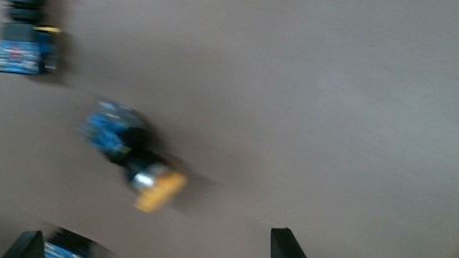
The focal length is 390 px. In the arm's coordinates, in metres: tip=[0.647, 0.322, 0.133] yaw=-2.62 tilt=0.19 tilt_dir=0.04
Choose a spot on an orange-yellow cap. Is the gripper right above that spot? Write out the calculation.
Orange-yellow cap: at (168, 184)
Where the gripper would land: (197, 168)
Offset right in the picture ~ -0.015 m
Offset up in the picture ~ -0.004 m
Picture right, in the arm's axes = (cos(yaw), sin(yaw)) = (cos(-2.62), sin(-2.62)) = (-0.867, -0.498)
Picture up, in the arm's axes = (-sin(yaw), cos(yaw)) = (0.498, -0.867)
Move = offset right * picture right + offset up * picture up = -0.015 * (-0.867, -0.498) + (-0.004) * (0.498, -0.867) = (0.011, 0.011) m
Target = tip + move = (0.647, 0.322) + (0.011, 0.011) = (0.658, 0.333) m
Length of the move = sqrt(0.011**2 + 0.011**2) = 0.016 m
Lined up (within 0.02 m)? 0.016 < 0.02, so yes
